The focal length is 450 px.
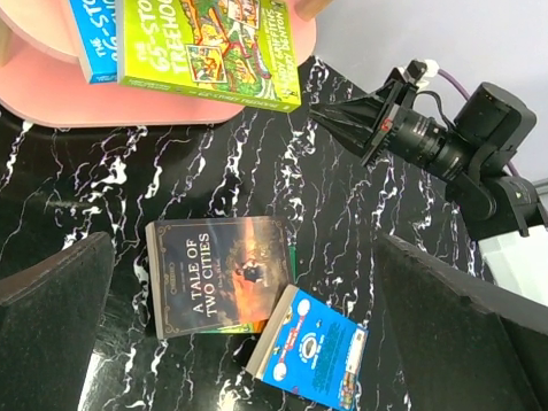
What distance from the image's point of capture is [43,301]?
9.9 cm

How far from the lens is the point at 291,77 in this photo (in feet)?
1.618

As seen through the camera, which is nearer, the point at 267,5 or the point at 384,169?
the point at 267,5

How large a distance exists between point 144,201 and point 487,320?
1.879ft

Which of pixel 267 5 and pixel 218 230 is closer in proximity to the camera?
pixel 267 5

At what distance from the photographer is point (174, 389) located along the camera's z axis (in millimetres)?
577

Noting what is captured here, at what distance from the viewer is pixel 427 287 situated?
0.114 meters

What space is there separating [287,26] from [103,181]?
1.017 feet

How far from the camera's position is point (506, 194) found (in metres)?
0.480

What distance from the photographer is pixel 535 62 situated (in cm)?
79.0

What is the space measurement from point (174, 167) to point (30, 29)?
29.4 cm

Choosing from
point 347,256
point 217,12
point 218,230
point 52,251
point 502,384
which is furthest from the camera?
point 347,256

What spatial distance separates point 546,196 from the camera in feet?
3.521

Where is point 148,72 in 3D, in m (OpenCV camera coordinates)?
(-0.113, -0.120, 0.394)

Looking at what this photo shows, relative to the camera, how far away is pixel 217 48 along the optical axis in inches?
17.47

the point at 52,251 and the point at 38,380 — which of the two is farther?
the point at 52,251

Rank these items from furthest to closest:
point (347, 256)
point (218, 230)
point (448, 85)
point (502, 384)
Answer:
point (448, 85)
point (347, 256)
point (218, 230)
point (502, 384)

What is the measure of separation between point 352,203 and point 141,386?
480mm

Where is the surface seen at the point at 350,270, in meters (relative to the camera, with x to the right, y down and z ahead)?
(0.134, 0.114, 0.800)

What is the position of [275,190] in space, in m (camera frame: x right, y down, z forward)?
(0.001, -0.026, 0.748)

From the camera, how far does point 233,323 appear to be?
600 mm

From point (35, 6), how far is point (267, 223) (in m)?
0.403

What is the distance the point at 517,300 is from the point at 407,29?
2.597 feet
